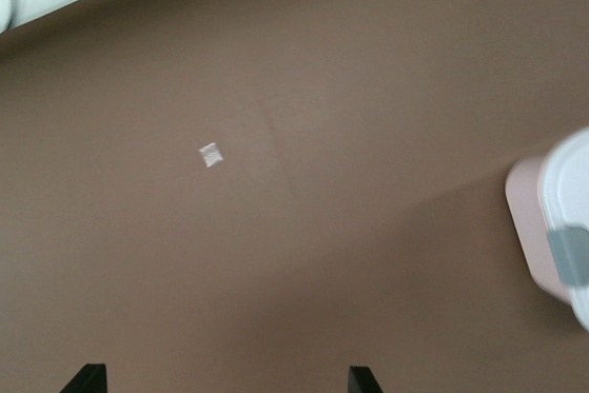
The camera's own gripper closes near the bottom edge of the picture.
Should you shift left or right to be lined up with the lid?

right

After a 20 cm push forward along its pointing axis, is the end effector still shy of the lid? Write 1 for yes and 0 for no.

1

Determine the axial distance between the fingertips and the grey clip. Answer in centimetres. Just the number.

26.0

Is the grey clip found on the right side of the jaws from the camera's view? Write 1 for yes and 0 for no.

1

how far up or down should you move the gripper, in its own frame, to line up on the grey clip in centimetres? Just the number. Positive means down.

-1.6

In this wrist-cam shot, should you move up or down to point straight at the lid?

up

